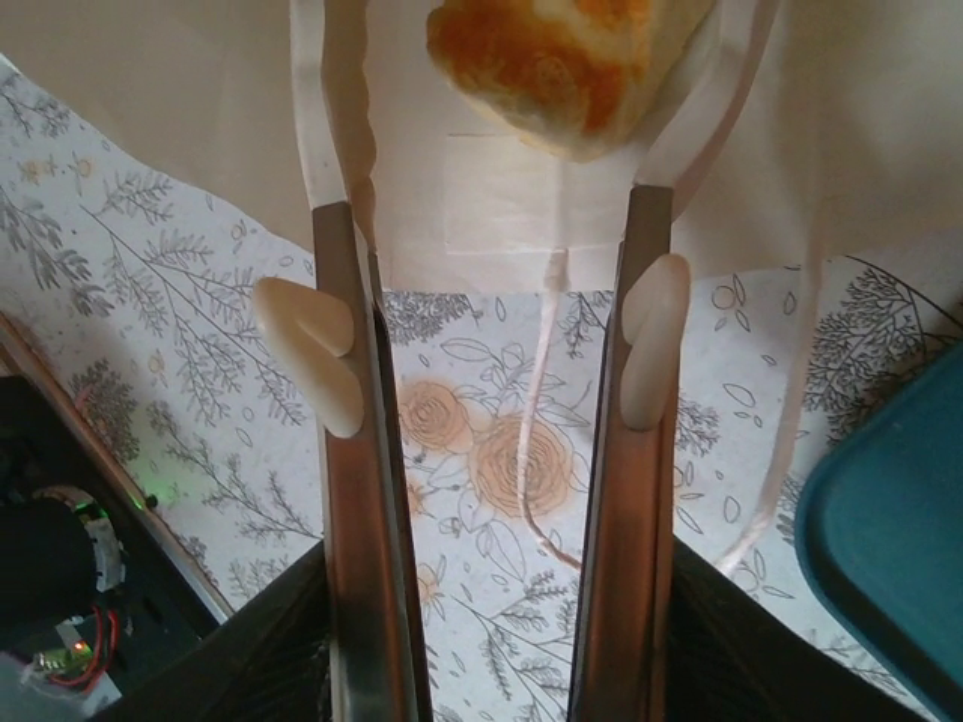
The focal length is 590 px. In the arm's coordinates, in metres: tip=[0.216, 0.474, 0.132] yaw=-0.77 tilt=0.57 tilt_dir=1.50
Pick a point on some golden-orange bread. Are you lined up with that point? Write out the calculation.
Golden-orange bread: pixel (569, 71)
Spot straight below the gripper: (496, 562)
Error right in the picture ≈ -0.001 m
Error up in the picture ≈ 0.100 m
Picture right, in the arm's axes = (cos(yaw), sin(yaw)) = (cos(-0.77), sin(-0.77)) = (0.718, -0.696)
Picture up, in the arm's axes = (-sin(yaw), cos(yaw)) = (0.696, 0.718)
Move = error right * picture right + error up * picture up = -0.001 * (0.718, -0.696) + 0.100 * (0.696, 0.718) = (0.069, 0.072) m
New position = tip + move = (0.216, 0.474) + (0.069, 0.072) = (0.285, 0.546) m
Distance to move = sqrt(0.069^2 + 0.072^2) = 0.100 m
Lined up (within 0.02 m)? 0.100 >= 0.02, so no
